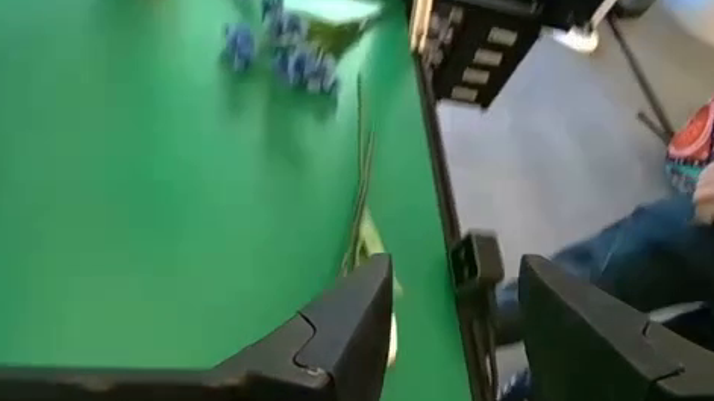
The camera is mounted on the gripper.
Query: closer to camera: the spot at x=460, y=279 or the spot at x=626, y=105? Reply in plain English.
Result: The spot at x=460, y=279 is closest.
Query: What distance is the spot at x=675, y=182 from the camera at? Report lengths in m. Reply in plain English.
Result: Looks like 1.88 metres.
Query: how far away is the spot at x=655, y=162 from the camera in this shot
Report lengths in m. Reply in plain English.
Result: Estimated at 2.00 metres.
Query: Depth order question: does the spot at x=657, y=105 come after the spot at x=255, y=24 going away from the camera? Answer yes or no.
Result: yes
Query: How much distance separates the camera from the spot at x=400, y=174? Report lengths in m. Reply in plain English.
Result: I'd say 0.51 metres.
